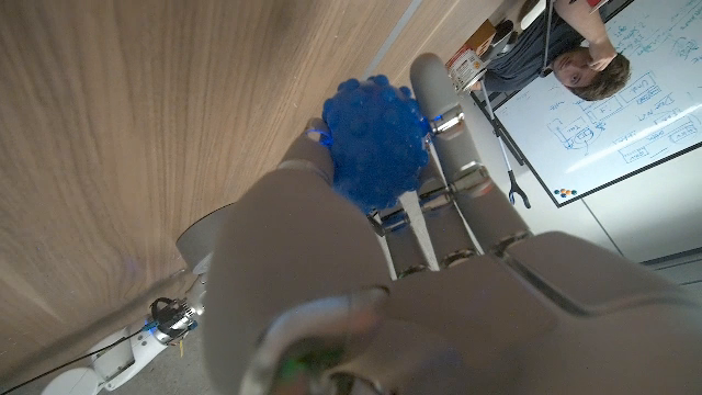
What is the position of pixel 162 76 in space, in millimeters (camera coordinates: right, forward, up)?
(-123, 159, 80)

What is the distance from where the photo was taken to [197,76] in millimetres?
174

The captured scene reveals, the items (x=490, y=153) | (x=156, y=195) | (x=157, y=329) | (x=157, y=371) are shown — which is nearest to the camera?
(x=156, y=195)

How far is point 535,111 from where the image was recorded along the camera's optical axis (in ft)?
5.25

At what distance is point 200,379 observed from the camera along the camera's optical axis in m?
0.84

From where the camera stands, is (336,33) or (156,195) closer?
(336,33)

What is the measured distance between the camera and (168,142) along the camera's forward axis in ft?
0.68

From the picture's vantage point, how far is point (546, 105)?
155.9cm

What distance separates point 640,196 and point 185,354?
2.68m

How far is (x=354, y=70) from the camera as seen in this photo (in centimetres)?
30.1

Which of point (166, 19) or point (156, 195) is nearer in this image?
point (166, 19)

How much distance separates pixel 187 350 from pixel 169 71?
3.244ft

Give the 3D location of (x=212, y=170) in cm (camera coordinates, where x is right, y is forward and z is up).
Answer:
(-16.3, 28.4, 4.2)

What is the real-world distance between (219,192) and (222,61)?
0.662 feet

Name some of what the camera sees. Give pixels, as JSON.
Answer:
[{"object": "blue bumpy stress ball", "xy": [375, 140]}]

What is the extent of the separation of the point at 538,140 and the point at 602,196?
2.099 ft

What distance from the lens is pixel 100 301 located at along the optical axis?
388mm

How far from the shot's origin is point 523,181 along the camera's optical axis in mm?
1951
